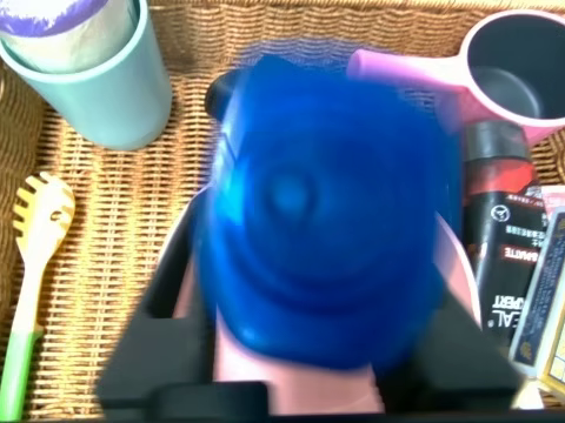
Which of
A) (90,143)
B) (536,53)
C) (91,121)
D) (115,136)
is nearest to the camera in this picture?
(91,121)

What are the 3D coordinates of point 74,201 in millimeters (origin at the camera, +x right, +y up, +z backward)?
(-144, 7, -251)

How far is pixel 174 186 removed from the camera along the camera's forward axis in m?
0.264

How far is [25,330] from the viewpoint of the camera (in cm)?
21.2

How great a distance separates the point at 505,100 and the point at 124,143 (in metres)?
0.287

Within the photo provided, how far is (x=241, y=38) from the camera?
0.272 meters

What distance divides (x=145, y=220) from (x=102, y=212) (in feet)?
0.098

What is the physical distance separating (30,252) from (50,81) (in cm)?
11.3

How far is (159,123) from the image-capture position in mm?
257

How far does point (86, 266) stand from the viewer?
0.788 ft

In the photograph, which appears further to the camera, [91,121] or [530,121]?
[530,121]

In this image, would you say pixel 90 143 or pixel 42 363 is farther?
pixel 90 143

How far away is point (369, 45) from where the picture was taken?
0.287m

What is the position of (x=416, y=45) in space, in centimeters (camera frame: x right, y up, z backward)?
(9.9, 12.4, -29.1)

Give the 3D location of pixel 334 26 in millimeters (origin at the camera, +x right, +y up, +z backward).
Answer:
(36, 131, -271)

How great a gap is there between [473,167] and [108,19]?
0.214m

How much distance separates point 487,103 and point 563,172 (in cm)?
8.9

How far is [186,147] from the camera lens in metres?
0.274

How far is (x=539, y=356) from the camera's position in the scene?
0.192 meters

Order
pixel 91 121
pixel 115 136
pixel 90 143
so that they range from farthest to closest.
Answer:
pixel 90 143 → pixel 115 136 → pixel 91 121

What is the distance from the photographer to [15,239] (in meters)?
0.230

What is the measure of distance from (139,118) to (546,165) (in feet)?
0.969

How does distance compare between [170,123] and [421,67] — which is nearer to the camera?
[421,67]
